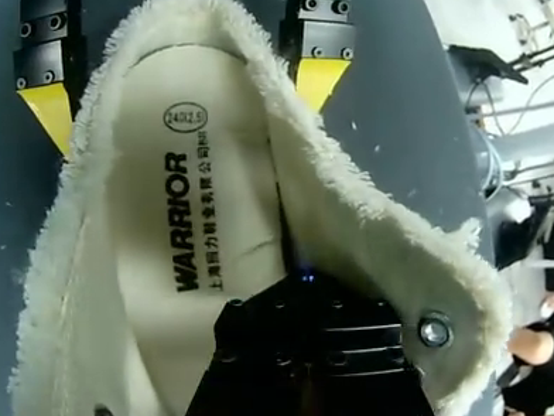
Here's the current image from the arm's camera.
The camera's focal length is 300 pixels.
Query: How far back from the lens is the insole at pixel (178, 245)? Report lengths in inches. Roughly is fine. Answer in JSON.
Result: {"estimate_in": 4}
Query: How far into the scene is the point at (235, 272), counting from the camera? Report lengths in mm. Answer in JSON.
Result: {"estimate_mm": 104}
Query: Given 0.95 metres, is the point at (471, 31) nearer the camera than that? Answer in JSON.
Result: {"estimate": false}
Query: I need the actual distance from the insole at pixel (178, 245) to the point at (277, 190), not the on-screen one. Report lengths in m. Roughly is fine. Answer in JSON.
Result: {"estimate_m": 0.04}
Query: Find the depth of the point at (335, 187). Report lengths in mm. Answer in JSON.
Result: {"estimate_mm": 87}
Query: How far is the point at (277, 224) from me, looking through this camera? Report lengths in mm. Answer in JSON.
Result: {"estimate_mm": 110}
